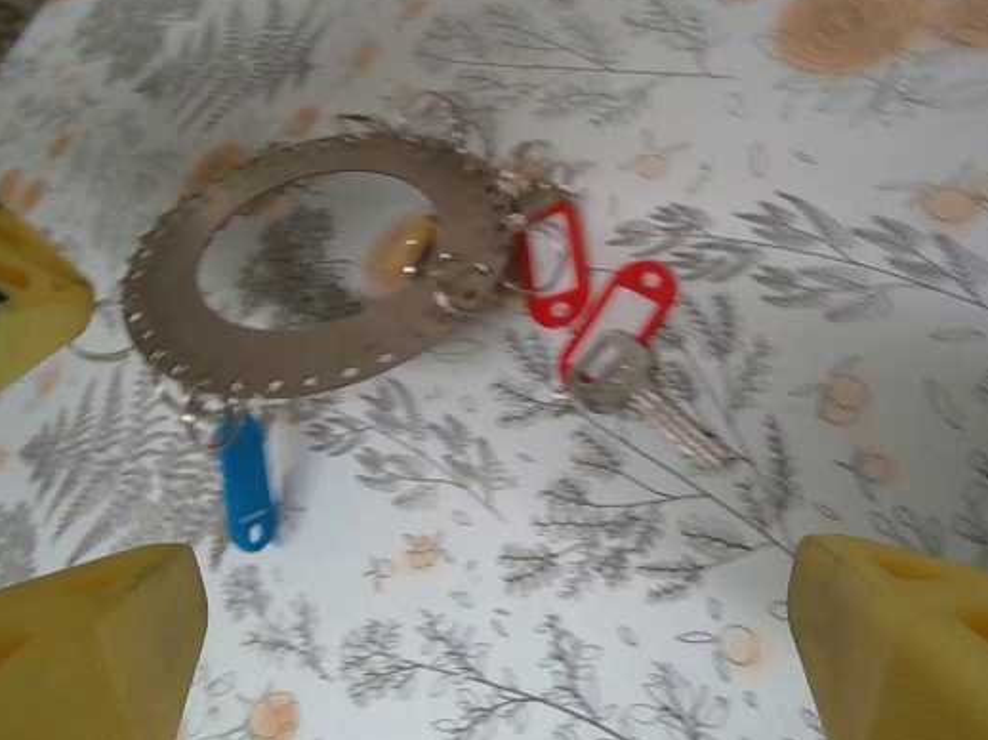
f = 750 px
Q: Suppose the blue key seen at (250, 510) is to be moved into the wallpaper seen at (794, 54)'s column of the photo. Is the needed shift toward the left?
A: No
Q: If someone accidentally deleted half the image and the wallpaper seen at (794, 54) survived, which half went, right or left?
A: Left
